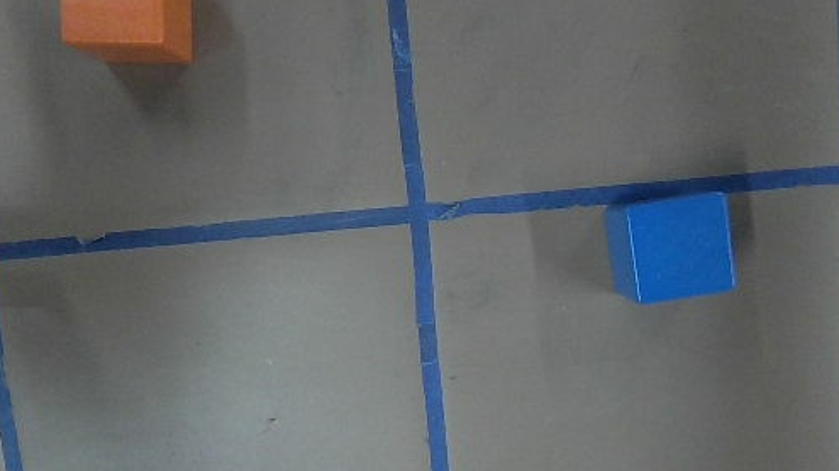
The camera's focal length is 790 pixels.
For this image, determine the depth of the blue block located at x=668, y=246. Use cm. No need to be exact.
39 centimetres
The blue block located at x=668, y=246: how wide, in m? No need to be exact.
0.06 metres
